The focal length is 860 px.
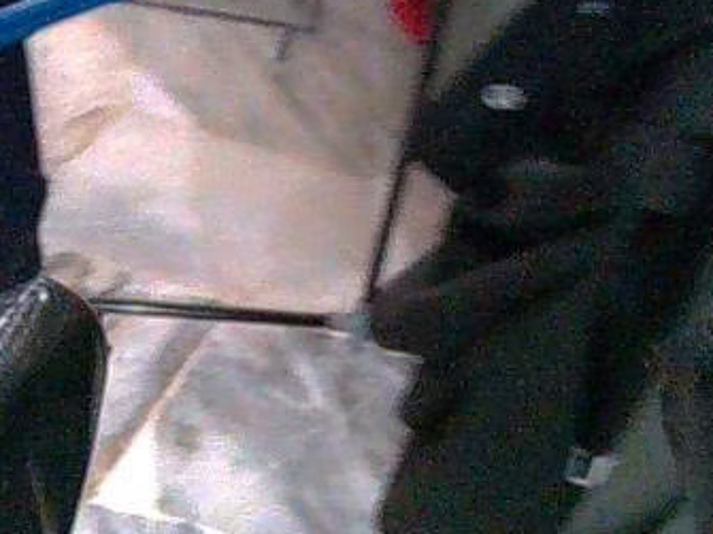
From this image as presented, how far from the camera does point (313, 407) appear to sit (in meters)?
0.975

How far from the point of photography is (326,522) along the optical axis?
89.1 cm

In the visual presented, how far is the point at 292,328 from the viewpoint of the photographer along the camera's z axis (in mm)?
1039

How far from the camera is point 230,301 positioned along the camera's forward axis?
1047 millimetres

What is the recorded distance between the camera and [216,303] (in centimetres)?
103.7

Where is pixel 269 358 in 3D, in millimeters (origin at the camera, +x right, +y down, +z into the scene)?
(-103, 108, 1003)

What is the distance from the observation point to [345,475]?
3.056 ft

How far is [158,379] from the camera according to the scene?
0.947 metres

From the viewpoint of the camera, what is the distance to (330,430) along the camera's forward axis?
3.157ft

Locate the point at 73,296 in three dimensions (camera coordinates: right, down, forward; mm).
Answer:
(-30, 3, 90)

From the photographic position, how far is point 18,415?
7.2cm
